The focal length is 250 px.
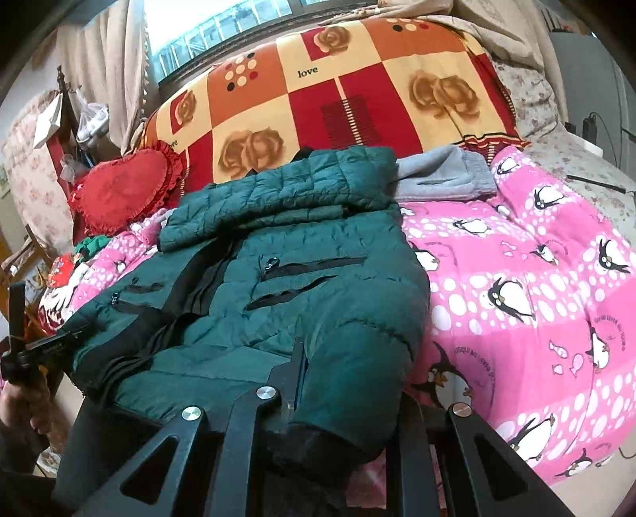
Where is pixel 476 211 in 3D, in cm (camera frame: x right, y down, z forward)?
(25.1, -11.4, 32.7)

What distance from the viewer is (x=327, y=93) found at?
18.95 inches

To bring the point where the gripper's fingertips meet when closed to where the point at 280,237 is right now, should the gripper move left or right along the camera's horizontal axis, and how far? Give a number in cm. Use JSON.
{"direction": "left", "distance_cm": 5.2}

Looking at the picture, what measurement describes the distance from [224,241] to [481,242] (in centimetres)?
34.8

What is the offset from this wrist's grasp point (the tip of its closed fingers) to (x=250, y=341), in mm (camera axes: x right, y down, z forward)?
(-58, 12, 62)

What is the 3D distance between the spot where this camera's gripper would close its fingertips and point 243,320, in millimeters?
105

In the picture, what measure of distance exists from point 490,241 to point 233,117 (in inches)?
27.39

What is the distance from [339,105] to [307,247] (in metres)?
0.45

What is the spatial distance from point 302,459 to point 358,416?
0.02 m

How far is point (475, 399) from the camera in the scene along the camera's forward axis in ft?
0.46

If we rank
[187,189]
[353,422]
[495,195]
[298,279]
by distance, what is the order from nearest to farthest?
[353,422]
[298,279]
[495,195]
[187,189]

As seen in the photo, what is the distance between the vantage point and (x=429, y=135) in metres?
0.44

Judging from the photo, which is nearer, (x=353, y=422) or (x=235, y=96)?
(x=353, y=422)

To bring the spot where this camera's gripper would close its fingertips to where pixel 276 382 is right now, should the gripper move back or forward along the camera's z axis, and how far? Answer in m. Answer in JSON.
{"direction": "back", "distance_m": 0.040}

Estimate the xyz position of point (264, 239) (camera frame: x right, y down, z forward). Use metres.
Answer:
(-0.073, -0.056, 0.314)

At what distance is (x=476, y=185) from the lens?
1.151 ft

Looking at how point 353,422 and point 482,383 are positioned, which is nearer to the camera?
point 353,422

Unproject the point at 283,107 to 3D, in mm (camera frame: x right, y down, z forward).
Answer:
(-95, -454, 517)

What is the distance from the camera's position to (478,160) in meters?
0.36

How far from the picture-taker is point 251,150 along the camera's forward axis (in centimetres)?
56.5

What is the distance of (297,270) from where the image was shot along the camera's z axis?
23.9 cm

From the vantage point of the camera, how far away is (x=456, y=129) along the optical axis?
415 mm

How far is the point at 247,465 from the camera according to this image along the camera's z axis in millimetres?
48

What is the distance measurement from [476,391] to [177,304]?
0.30 m

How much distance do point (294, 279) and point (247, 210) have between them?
0.16m

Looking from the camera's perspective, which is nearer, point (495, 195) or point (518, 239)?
point (518, 239)

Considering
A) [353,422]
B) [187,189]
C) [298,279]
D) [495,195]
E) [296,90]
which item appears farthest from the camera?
[187,189]
